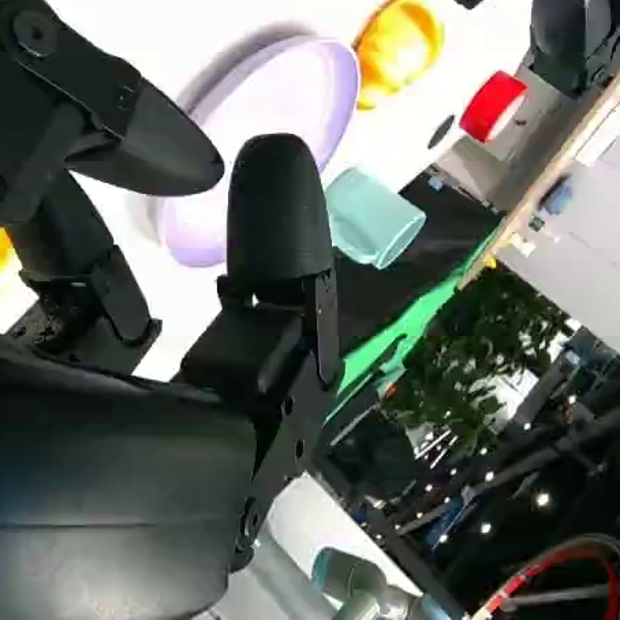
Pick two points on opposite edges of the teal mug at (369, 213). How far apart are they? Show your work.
True span: about 8.2 cm
Endpoints: (343, 252), (387, 189)
Span in the image = sqrt((387 - 343)^2 + (252 - 189)^2) = 77 px
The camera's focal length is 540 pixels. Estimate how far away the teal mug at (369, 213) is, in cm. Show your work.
Distance from the camera = focal length * true span / span in the image = 540 * 8.2 / 77 = 57.5 cm
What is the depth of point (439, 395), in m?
3.729
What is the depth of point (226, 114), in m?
0.344
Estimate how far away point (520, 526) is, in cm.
370.4
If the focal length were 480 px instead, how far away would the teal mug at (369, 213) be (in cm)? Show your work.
Distance from the camera = focal length * true span / span in the image = 480 * 8.2 / 77 = 51.1 cm
